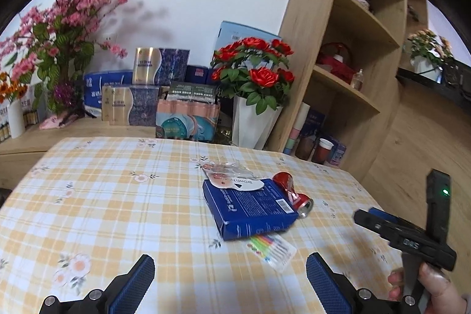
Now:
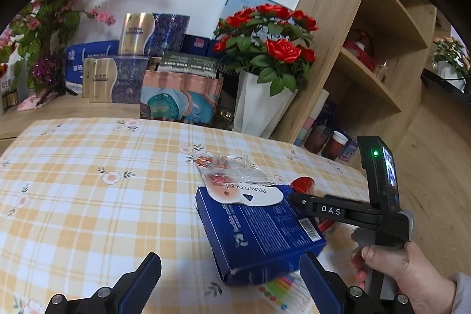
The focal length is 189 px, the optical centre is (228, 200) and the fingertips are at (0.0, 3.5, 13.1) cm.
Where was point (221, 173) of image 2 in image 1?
[219, 172]
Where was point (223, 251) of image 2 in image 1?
[220, 213]
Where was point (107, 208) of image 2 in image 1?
[140, 196]
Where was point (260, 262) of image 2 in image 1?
[244, 220]
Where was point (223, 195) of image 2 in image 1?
[220, 184]
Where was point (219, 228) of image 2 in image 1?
[217, 201]
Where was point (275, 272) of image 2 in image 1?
[255, 228]
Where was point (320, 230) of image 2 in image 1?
[294, 207]
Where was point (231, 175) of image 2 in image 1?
[226, 173]
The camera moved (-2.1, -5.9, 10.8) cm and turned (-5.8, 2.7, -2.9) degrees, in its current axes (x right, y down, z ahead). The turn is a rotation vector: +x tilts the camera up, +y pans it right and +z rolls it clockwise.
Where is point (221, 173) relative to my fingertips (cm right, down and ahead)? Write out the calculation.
Same point in image 1: (219, 172)
Lens distortion: small
Corrected for the turn = (219, 172) rotated by (5.8, -2.7, 2.9) degrees = (212, 151)
Shift in y = 151 - 173 = -22 px
Pixels from centre = 151 - 200 = -49 px
Depth = (focal length · move down - pixels from centre · move ahead) / shift = (189 · (-5.9) - (-49) · 10.8) / (-22) = (-1115.1 - (-529.2)) / (-22) = -585.9 / (-22) = 26.6 cm
Right of the camera = (x - centre x) · depth / focal length = (221 - 228) · 26.6 / 189 = -1.0 cm
Down from the camera = (y - centre y) · depth / focal length = (173 - 200) · 26.6 / 189 = -3.8 cm
Offset = (right, down, depth) - fingertips = (-1.0, -3.8, 26.6) - (0.0, 3.5, 13.1) = (-1.0, -7.3, 13.5) cm
Between the fingers? no
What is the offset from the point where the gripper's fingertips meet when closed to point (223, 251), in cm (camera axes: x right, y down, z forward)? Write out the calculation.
Same point in image 1: (220, 213)
Lens distortion: small
Corrected for the turn = (220, 213) rotated by (5.8, -2.7, 2.9) degrees = (211, 193)
Shift in y = 193 - 251 = -58 px
Pixels from centre = 193 - 200 = -7 px
Depth = (focal length · move down - pixels from centre · move ahead) / shift = (189 · (-5.9) - (-7) · 10.8) / (-58) = (-1115.1 - (-75.6)) / (-58) = -1039.5 / (-58) = 17.9 cm
Right of the camera = (x - centre x) · depth / focal length = (223 - 228) · 17.9 / 189 = -0.5 cm
Down from the camera = (y - centre y) · depth / focal length = (251 - 200) · 17.9 / 189 = 4.8 cm
Offset = (right, down, depth) - fingertips = (-0.5, 4.8, 17.9) - (0.0, 3.5, 13.1) = (-0.5, 1.3, 4.8) cm
Between the fingers? no
